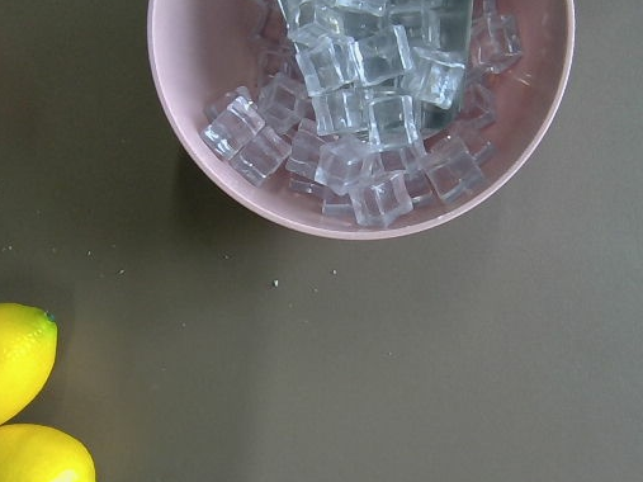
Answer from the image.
(1) In this picture, how far from the camera is the surface at (157, 157) in centimeters?
Solution: The surface at (157, 157) sits about 37.4 centimeters away.
(2) Of the surface at (170, 239) and the surface at (349, 33), which lies nearer to the camera?
Solution: The surface at (349, 33).
(3) From the viewpoint of this shot, is the surface at (83, 259) under 63 centimeters away?
Solution: yep
(4) Is the separation between the surface at (53, 113) and the camera under 66 centimeters?
Solution: yep
(5) Nearer to camera: the surface at (24, 382), or the surface at (29, 65)?
Solution: The surface at (24, 382) is in front.
